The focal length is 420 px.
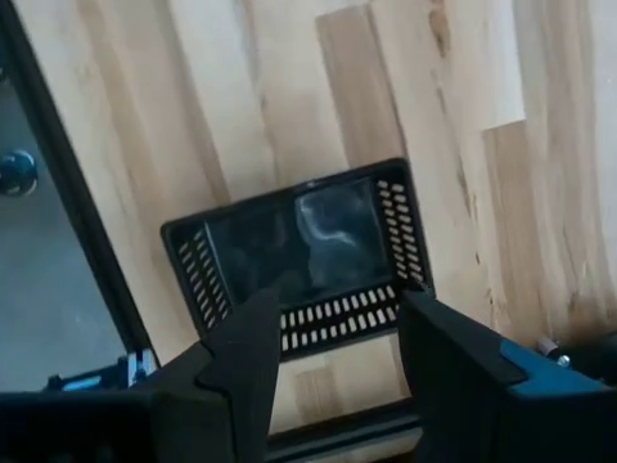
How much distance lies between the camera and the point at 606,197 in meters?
0.324

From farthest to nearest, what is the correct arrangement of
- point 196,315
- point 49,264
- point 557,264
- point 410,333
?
1. point 49,264
2. point 557,264
3. point 196,315
4. point 410,333

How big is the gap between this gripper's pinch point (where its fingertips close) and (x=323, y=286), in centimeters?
22.2

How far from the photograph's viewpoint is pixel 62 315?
118.2 cm

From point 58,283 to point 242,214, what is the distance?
1.084 meters

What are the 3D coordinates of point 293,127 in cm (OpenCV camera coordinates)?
(-1.0, -7.3, 29.5)

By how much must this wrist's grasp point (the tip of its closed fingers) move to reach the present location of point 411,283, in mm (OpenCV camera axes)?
(67, 20, 198)

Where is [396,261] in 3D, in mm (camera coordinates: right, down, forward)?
(67, 23, 317)

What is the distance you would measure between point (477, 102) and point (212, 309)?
241 mm

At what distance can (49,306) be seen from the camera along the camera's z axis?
117.3cm

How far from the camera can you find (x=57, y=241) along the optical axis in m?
1.127

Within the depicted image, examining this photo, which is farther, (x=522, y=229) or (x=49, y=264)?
(x=49, y=264)

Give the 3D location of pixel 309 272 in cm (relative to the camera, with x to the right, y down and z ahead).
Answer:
(0.1, 3.2, 32.6)

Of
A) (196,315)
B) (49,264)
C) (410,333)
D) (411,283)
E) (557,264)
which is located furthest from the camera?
(49,264)

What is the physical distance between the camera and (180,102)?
0.286 metres

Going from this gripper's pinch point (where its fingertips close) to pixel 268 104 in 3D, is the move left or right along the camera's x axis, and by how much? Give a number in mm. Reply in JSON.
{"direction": "left", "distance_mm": 38}

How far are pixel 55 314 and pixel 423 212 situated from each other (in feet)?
3.976

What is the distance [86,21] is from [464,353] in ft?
1.006

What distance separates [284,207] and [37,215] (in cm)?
106.7

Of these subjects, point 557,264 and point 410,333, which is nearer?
point 410,333

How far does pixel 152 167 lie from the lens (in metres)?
0.297

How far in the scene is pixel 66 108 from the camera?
283 millimetres

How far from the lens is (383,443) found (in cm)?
35.6

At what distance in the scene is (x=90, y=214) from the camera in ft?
0.997

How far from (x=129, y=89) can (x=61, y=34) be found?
5.4cm

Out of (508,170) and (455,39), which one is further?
(508,170)

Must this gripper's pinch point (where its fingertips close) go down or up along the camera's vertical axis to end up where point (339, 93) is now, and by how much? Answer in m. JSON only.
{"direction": "up", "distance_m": 0.115}
